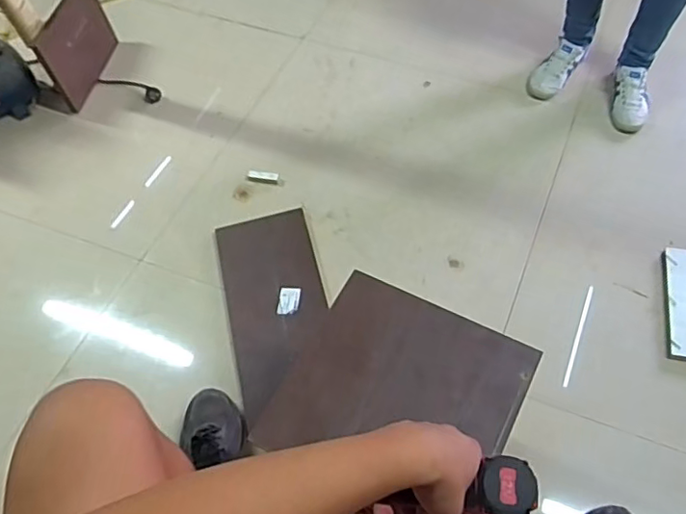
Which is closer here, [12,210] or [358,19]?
[12,210]

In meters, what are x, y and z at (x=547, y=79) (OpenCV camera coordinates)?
(0.543, -0.467, 1.468)

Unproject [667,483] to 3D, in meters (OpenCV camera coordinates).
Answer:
(0.605, 0.424, 0.996)

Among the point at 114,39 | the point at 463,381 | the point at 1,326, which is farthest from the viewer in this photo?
the point at 114,39

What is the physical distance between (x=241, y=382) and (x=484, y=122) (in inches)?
33.98

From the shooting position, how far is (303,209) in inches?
53.52

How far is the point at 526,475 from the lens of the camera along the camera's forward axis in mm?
511

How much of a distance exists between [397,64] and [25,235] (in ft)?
3.347

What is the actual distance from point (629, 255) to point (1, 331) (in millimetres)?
1377

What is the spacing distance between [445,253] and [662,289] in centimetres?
47.1

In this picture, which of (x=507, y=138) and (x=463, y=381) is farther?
(x=507, y=138)

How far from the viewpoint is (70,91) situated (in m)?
1.566

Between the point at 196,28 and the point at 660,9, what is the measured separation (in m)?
1.266

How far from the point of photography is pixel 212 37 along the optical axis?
1736mm

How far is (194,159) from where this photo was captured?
1467 millimetres

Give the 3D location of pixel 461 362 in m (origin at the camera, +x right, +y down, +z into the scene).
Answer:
(0.168, 0.147, 0.780)

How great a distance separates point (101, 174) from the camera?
1.487 meters

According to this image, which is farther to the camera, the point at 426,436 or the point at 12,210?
the point at 12,210

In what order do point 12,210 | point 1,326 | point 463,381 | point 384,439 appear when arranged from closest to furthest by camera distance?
point 384,439 → point 463,381 → point 1,326 → point 12,210

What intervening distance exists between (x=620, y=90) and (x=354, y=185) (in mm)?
737

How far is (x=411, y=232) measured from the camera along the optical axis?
1.306 m

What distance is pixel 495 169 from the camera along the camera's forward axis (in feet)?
4.517

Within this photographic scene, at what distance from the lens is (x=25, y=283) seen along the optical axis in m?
1.363
